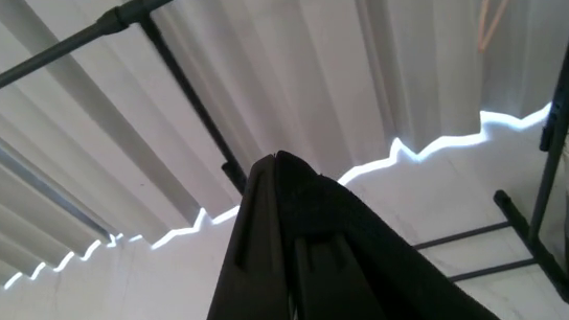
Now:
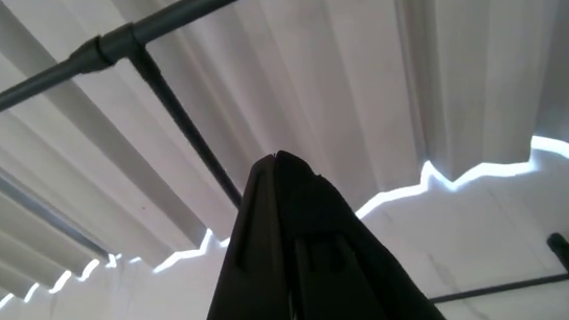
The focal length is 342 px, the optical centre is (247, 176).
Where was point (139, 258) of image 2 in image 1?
[138, 236]
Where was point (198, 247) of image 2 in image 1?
[192, 225]
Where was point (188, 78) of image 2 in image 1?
[181, 62]
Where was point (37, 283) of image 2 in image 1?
[43, 262]
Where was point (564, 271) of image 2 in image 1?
[504, 220]
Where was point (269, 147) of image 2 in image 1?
[255, 126]
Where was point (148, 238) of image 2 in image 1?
[146, 214]
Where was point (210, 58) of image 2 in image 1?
[200, 43]
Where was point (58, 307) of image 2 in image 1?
[62, 287]
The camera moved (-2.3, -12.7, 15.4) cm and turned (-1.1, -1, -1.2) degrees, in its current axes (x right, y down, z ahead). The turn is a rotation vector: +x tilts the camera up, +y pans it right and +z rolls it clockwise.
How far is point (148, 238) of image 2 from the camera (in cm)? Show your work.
Same point in image 1: (146, 214)
Lens distortion: small
Corrected for the turn = (146, 214) rotated by (1.1, 1, 1.2) degrees = (152, 205)
Shift in y = 205 - 238 = -33 px
Pixels from centre = 205 - 176 = 29 px
Depth = (focal length * move down - pixels from centre * move ahead) / shift = (342 * (-12.7) - 29 * 15.4) / (-33) = (-4343.4 - 446.6) / (-33) = -4790 / (-33) = 145.2 cm
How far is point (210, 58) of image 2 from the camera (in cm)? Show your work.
Same point in image 1: (200, 43)
Lens distortion: small
Corrected for the turn = (200, 43) rotated by (1.1, 1, 1.2) degrees = (209, 35)
Shift in y = 35 - 58 = -23 px
Pixels from centre = 35 - 176 = -141 px
Depth = (focal length * move down - pixels from centre * move ahead) / shift = (342 * (-12.7) - (-141) * 15.4) / (-23) = (-4343.4 - (-2171.4)) / (-23) = -2172 / (-23) = 94.4 cm
